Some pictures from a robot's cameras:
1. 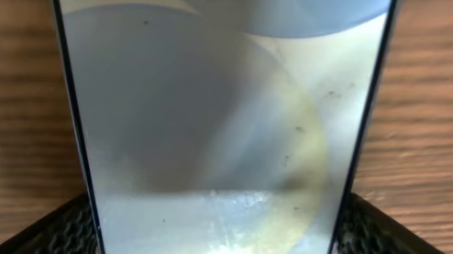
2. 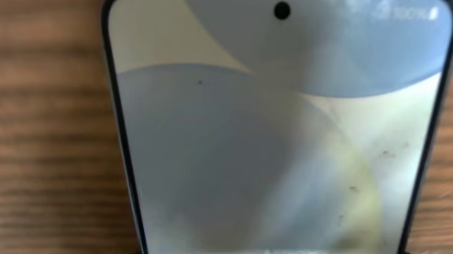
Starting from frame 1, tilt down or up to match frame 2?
up
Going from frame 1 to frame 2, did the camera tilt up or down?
up
